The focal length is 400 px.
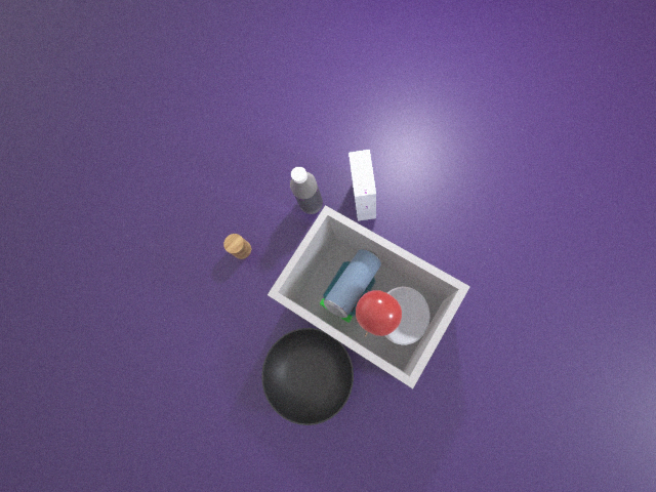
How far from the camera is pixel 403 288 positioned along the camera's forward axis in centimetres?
77.8

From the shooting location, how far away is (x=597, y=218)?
2.854 feet

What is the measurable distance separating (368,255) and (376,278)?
0.430ft

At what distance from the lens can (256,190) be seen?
3.210 ft

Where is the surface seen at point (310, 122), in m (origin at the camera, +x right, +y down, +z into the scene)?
(-0.045, -0.309, 1.008)

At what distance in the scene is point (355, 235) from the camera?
783mm

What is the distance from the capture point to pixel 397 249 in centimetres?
73.0

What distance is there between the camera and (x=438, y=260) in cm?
88.6

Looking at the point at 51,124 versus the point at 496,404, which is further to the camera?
the point at 51,124

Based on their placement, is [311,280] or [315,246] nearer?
[315,246]

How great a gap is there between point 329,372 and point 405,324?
0.196 metres

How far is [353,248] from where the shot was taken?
912 mm

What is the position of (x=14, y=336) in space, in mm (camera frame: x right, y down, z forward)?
(-743, 215, 955)

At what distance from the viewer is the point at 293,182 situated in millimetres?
819

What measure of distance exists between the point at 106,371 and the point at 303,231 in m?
0.548

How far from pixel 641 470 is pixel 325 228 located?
29.26 inches

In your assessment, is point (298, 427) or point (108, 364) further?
point (108, 364)
